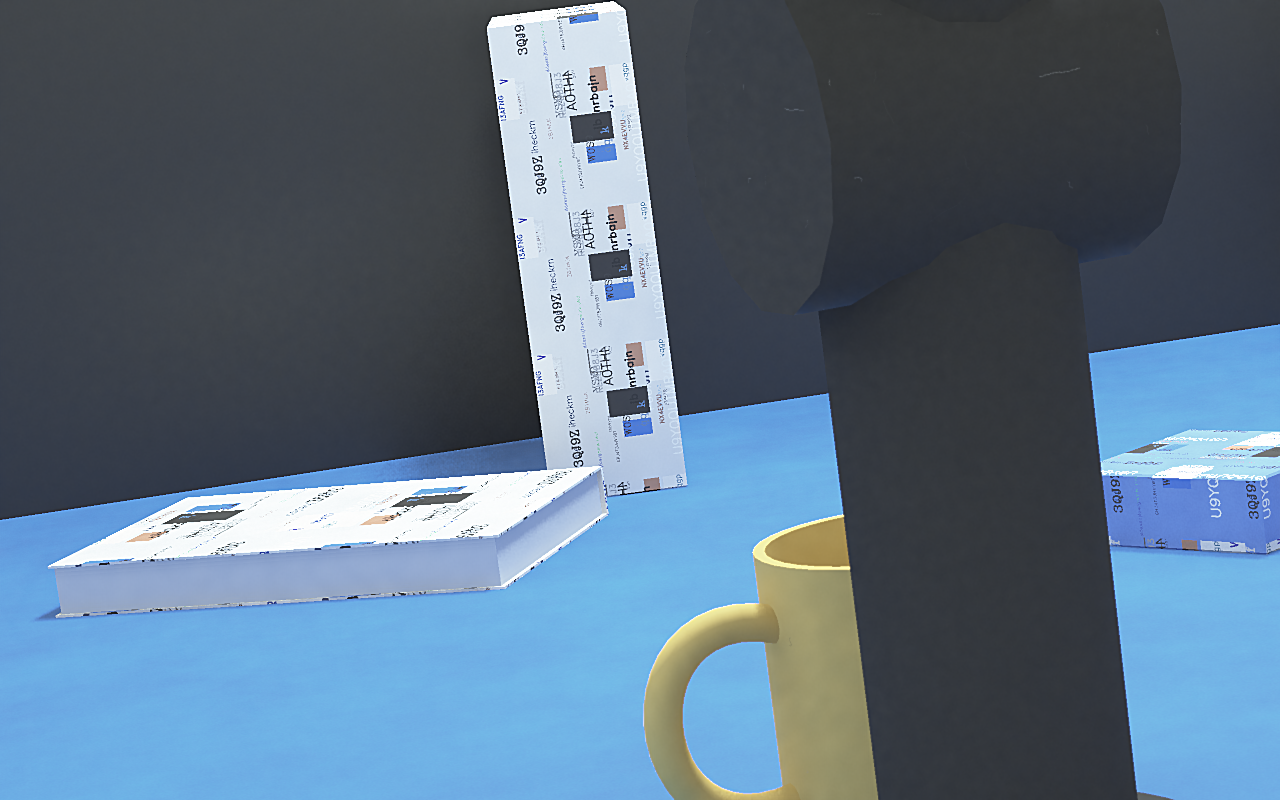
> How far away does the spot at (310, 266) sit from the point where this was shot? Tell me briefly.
Maybe 154cm.
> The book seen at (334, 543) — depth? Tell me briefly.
About 124cm.
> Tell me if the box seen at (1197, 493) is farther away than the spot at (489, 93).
Nope.
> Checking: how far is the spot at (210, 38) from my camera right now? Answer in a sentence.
The spot at (210, 38) sits about 152cm away.
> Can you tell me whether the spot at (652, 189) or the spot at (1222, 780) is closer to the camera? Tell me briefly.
the spot at (1222, 780)
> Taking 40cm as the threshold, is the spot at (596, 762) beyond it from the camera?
Yep.
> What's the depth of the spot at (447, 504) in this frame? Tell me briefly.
129cm from the camera.
